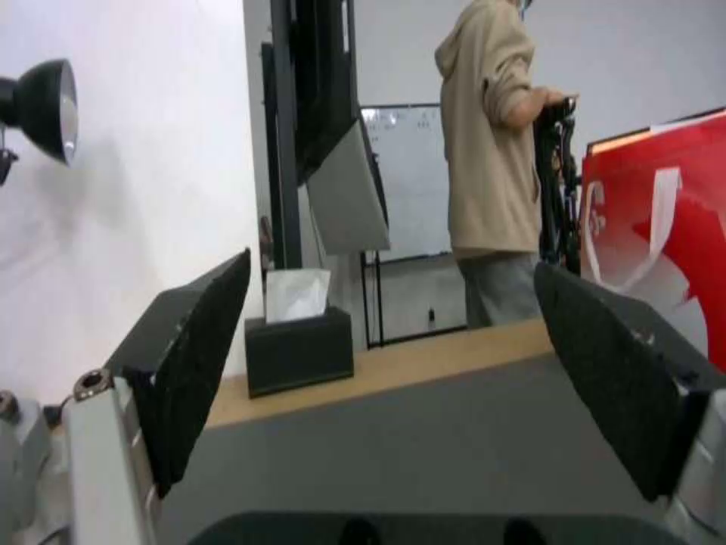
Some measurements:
Input: Give me the range from the camera to the surface at 445,407.
Output: In camera coordinates, the surface at 445,407 has a depth of 54.7 cm.
Input: How far does the surface at 63,67 lie from the point of view of this shot?
Output: In this image, the depth of the surface at 63,67 is roughly 56.5 cm.
Input: From this vantage point, how far off is the surface at 634,199?
Output: Looking through the camera, the surface at 634,199 is about 52.8 cm away.
Input: How far apart, point to point, are the surface at 324,327 and the surface at 445,407?
Output: The surface at 445,407 lies at a distance from the surface at 324,327 of about 25.7 cm.
